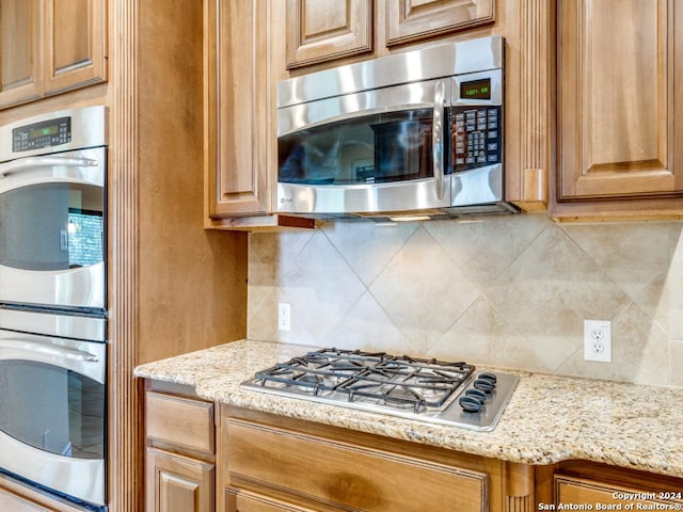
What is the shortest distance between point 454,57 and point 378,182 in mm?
392

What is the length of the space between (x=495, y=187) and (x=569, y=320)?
0.55 meters

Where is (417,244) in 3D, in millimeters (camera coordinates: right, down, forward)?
(277, -41, 1659)

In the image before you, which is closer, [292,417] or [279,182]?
[292,417]

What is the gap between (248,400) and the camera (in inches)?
48.0

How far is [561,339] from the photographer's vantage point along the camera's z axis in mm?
1444

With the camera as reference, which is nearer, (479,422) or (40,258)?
(479,422)

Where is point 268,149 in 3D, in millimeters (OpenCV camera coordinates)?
(-251, -365, 1573)

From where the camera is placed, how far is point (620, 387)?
1.32m

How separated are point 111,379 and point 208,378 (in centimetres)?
38

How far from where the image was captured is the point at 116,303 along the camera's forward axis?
4.93 ft

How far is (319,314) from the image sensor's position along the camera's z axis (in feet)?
6.08

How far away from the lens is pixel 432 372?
1428 mm

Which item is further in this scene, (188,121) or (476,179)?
(188,121)

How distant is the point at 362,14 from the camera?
138cm

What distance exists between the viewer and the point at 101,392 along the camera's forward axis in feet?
5.00

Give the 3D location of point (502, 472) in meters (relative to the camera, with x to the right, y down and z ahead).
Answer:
(0.34, 0.46, 0.97)

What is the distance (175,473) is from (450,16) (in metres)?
1.57

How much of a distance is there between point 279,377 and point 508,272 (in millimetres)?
814

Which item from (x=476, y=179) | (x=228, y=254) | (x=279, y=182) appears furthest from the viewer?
(x=228, y=254)

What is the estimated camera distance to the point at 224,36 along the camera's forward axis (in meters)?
1.66

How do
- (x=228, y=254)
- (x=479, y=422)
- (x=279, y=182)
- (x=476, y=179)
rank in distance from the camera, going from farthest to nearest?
(x=228, y=254) → (x=279, y=182) → (x=476, y=179) → (x=479, y=422)

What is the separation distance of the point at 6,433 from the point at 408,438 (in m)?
1.63
